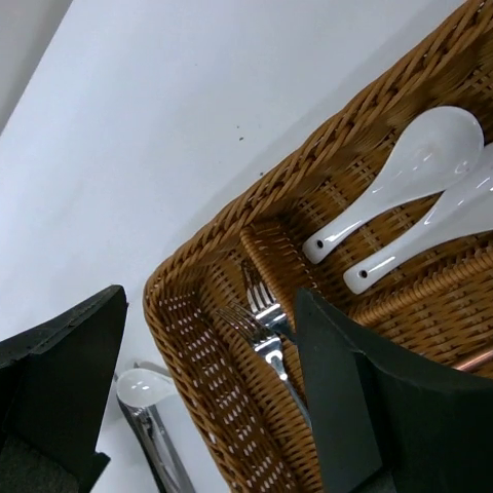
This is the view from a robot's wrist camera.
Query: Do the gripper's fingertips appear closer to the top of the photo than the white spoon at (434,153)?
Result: No.
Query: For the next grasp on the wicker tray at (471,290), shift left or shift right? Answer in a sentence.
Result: Relative to the gripper, the wicker tray at (471,290) is on the right.
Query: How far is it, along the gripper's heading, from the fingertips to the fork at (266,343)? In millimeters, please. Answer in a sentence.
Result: Depth-wise, along the approach, the fork at (266,343) lies in front of the fingers by 68 millimeters.
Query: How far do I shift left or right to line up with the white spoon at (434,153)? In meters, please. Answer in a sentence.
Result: The horizontal offset in the image from the tool tip to the white spoon at (434,153) is 0.123 meters right.
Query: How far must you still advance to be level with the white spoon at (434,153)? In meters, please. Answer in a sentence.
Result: Moving straight along its axis, the tool tip reaches the level of the white spoon at (434,153) after 0.101 meters.
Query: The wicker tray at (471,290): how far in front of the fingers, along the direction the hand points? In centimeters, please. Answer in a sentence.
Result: Only counting the approach direction, the wicker tray at (471,290) is forward of the fingertip plane by 5.5 centimeters.
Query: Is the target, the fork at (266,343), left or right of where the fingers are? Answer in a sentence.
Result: The fork at (266,343) lies to the gripper's right.
